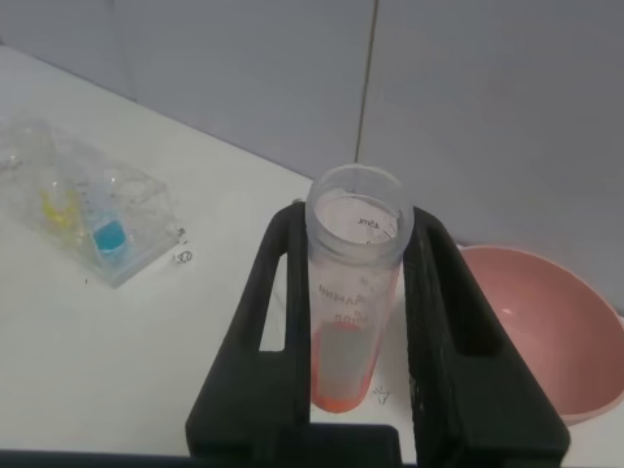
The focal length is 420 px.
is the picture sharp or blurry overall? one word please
blurry
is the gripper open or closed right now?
closed around something
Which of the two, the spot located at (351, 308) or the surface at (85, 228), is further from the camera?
The surface at (85, 228).
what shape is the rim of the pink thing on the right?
its rim is round.
